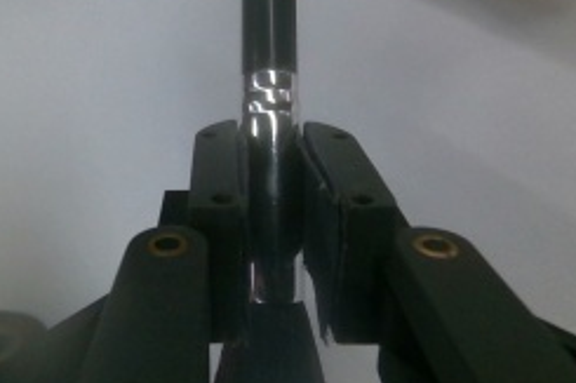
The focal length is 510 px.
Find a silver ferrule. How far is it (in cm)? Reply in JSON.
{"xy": [271, 151], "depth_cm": 9.2}
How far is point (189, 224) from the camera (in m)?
0.074
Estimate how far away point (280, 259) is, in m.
0.089
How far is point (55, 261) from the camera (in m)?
0.192
